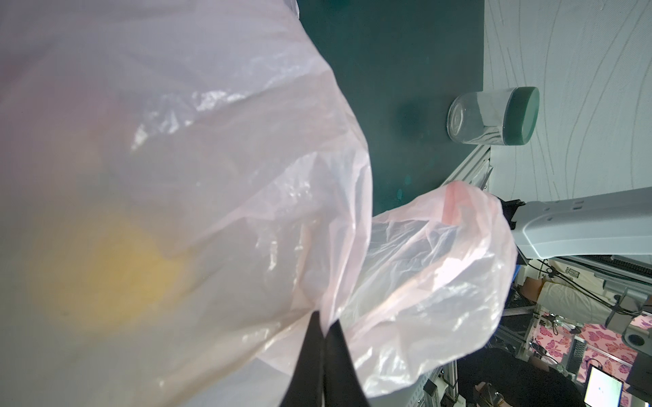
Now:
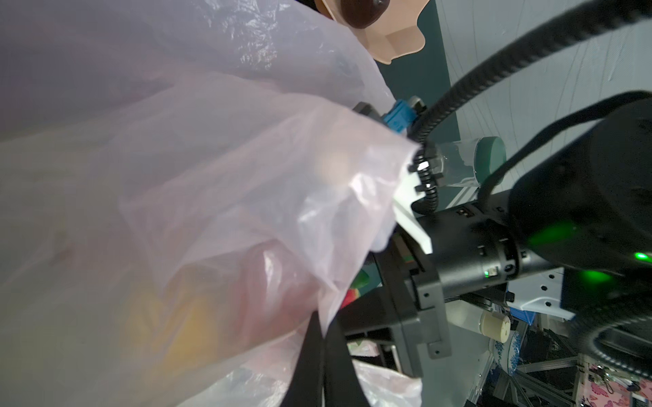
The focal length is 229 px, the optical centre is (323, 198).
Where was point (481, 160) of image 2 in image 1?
[513, 114]
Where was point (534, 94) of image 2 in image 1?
[581, 38]
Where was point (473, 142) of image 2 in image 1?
[506, 92]
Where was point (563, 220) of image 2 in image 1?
moved
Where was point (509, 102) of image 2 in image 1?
[548, 48]
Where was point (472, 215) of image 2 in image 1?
moved
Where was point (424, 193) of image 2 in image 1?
moved
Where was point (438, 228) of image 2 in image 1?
moved
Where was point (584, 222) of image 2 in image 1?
moved
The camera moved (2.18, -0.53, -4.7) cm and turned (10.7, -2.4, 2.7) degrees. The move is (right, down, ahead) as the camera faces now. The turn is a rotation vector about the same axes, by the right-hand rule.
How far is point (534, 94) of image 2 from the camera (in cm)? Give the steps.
In image 1: (581, 38)
Lens distortion: small, but non-square pixels can throw off triangulation
Estimated depth ≈ 46.4 cm
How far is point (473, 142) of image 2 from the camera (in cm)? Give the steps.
In image 1: (506, 92)
Lens distortion: small, but non-square pixels can throw off triangulation
Estimated depth ≈ 41.2 cm
